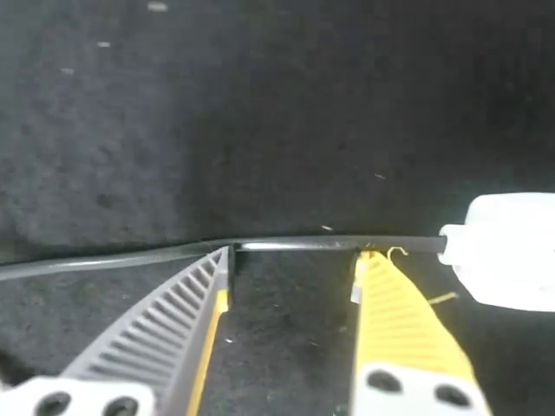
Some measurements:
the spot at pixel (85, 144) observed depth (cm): 13.0
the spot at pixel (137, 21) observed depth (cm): 11.8
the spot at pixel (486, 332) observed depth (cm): 14.9
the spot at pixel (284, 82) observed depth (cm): 12.3
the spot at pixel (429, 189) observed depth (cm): 13.4
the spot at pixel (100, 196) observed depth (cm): 13.5
